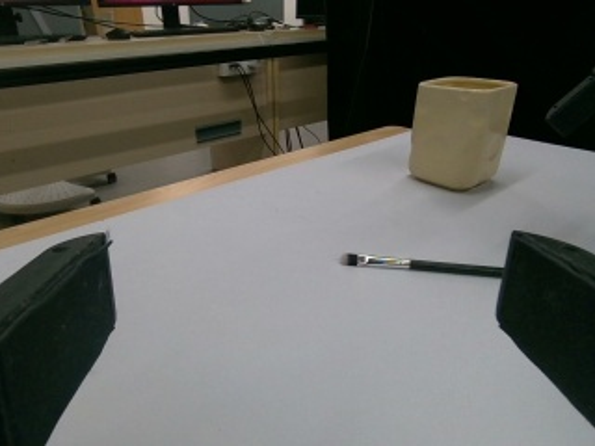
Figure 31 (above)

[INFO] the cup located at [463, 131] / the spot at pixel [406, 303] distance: 227 millimetres.
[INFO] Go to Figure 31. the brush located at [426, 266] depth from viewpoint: 325 millimetres.
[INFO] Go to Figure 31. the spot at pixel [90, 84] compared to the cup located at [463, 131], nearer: The cup located at [463, 131].
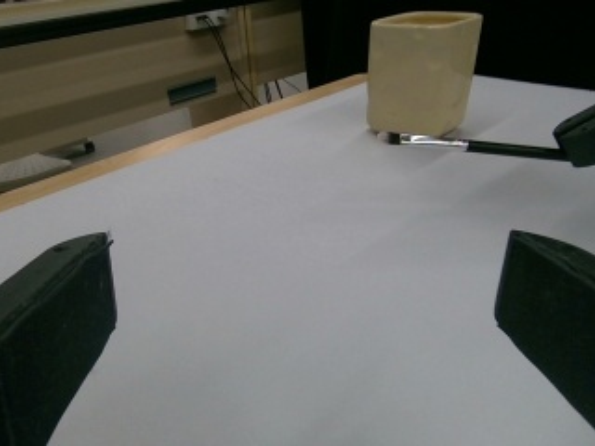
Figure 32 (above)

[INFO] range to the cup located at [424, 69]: 368 millimetres.
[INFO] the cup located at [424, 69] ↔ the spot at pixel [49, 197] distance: 365 millimetres.
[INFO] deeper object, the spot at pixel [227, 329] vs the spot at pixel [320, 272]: The spot at pixel [320, 272].
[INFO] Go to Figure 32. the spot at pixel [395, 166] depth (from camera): 378 millimetres.
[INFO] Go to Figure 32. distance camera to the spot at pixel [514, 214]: 304 millimetres.
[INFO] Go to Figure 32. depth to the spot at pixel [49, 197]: 361 millimetres.
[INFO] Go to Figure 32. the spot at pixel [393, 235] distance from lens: 289 millimetres.
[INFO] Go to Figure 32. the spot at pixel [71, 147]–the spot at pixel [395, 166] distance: 1982 millimetres.
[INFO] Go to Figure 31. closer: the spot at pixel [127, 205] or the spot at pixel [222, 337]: The spot at pixel [222, 337].
